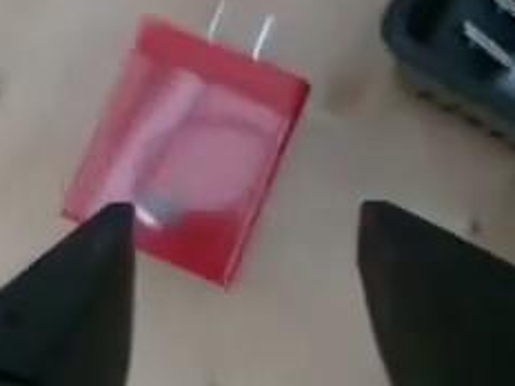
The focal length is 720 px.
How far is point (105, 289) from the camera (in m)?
0.081
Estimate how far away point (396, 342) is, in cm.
9.1
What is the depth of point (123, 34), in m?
0.212
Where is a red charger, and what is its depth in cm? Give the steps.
Location: (187, 147)
Edges: (144, 251), (231, 47)
Apparent size = √((231 − 144)² + (251 − 47)²) = 222 px
Actual size ≈ 5.5 cm
Distance = focal length × actual size ÷ apparent size = 720 × 5.5 ÷ 222 = 17.8 cm
